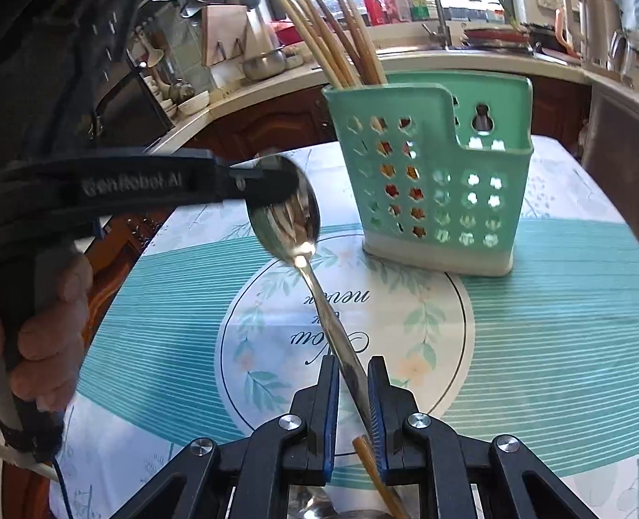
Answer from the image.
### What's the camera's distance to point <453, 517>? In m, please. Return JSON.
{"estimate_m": 0.032}

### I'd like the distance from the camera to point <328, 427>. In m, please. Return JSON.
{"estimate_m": 0.068}

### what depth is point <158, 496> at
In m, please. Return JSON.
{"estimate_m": 0.038}

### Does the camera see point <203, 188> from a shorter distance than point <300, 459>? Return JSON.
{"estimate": false}

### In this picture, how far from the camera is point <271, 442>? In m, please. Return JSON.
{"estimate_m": 0.059}

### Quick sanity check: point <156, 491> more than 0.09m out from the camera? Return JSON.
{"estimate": false}

